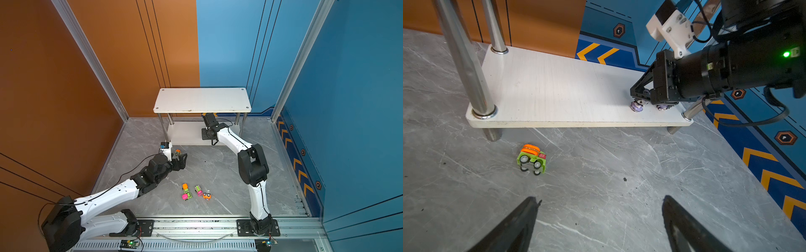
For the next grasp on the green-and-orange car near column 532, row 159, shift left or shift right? Left
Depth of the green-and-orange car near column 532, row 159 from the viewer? About 9.1 in
